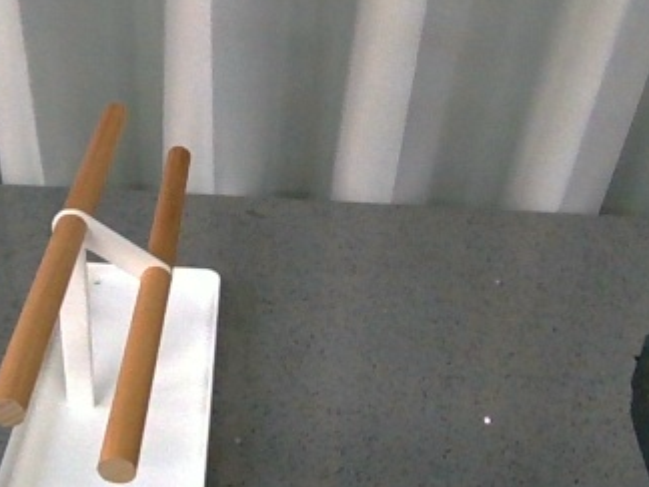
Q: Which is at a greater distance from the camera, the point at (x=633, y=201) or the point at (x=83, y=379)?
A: the point at (x=633, y=201)
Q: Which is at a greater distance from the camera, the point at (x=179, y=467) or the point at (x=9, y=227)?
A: the point at (x=9, y=227)
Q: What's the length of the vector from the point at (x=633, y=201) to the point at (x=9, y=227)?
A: 535 millimetres
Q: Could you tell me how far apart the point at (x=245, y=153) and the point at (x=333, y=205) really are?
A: 88 millimetres
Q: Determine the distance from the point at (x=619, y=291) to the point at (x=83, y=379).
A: 397 millimetres
